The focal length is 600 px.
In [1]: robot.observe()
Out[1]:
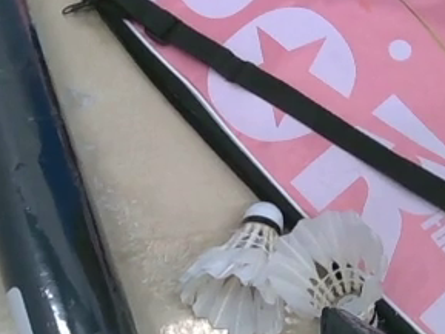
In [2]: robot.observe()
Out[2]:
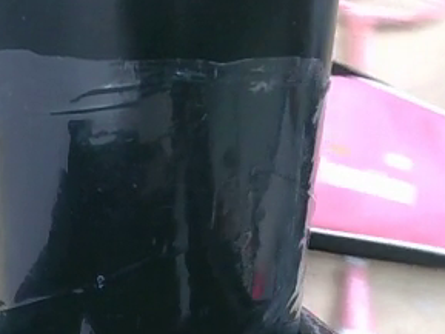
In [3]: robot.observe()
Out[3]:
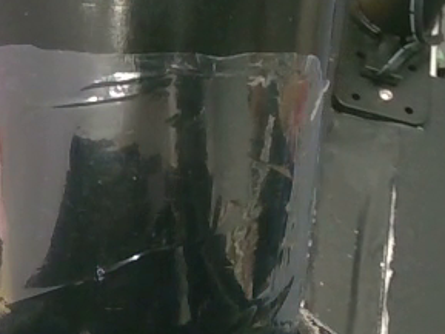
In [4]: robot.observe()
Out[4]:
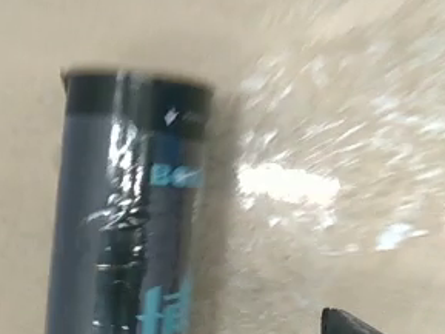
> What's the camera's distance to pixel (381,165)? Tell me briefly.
Approximately 28.2 cm.
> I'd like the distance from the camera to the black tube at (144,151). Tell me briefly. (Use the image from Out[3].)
The camera is 8.4 cm from the black tube at (144,151).
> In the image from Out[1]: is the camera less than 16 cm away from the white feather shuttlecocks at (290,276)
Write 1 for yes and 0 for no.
0
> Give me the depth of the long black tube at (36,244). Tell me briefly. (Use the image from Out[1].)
Close to 32.5 cm.
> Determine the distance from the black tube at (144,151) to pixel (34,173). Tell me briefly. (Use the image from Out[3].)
~1.7 cm
